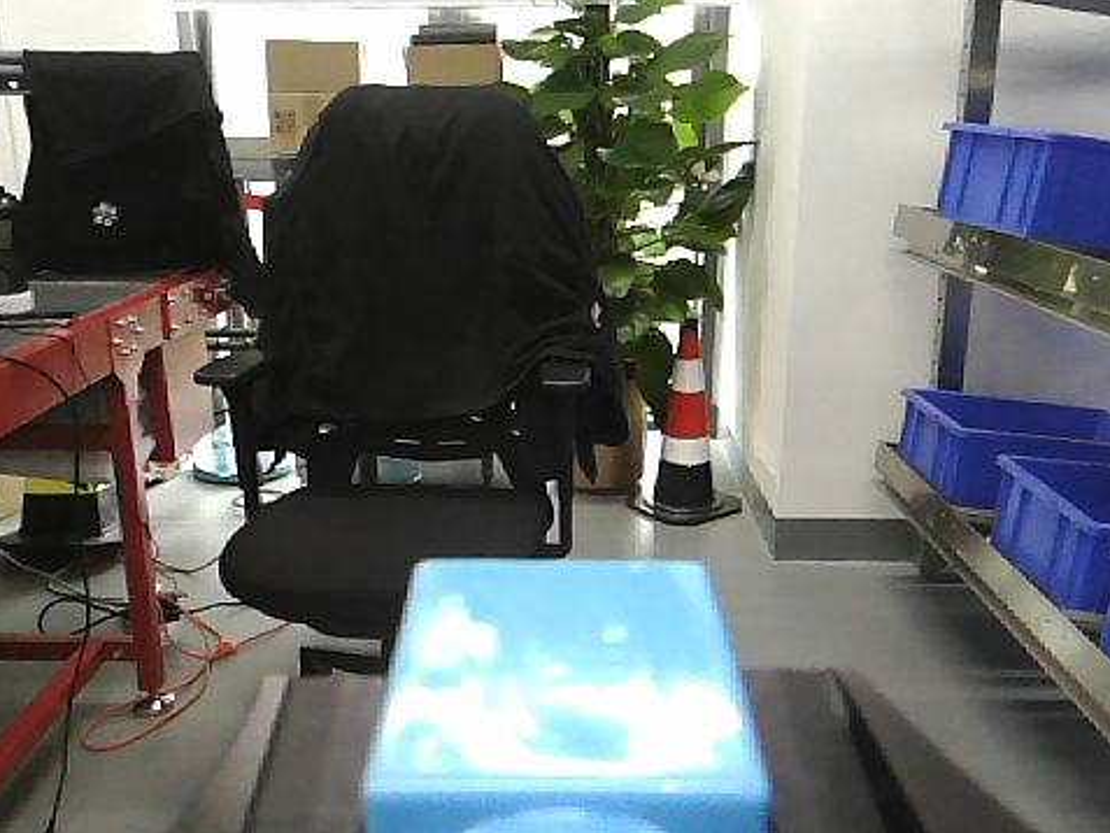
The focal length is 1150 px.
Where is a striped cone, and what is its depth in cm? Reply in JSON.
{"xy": [685, 499], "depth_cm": 308.7}
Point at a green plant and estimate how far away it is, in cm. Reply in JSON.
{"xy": [624, 103], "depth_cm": 295.3}
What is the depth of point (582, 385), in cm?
181.1
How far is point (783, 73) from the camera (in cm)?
272.6
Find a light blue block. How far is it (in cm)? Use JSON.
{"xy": [566, 794], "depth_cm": 7.9}
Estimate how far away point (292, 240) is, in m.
2.03
